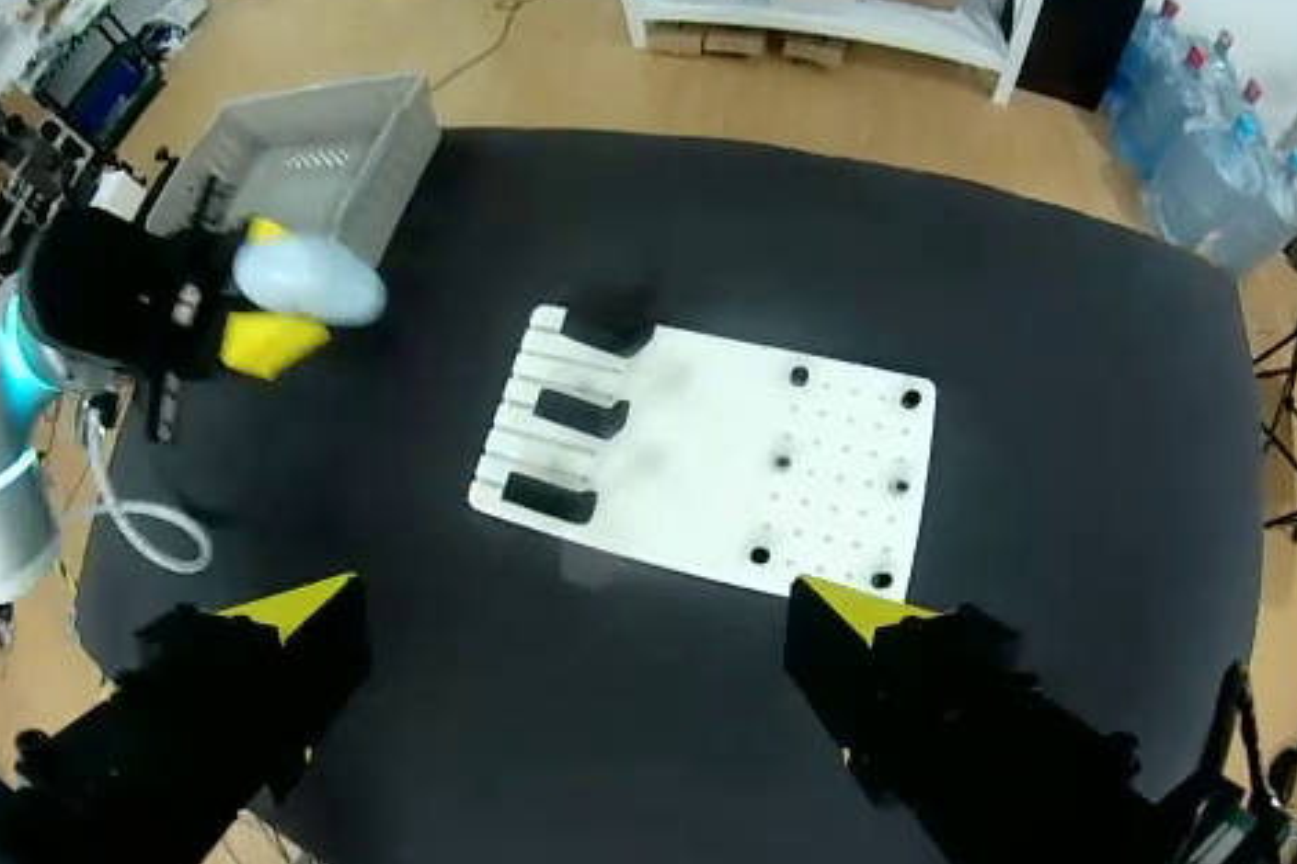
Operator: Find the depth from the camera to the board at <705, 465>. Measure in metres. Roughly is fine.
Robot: 0.37 metres
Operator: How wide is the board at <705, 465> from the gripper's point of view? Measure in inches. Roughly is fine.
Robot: 6 inches
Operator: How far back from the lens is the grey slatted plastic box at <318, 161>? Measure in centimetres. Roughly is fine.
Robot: 59 centimetres
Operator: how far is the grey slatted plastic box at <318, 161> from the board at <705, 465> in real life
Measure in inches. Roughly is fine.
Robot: 21 inches
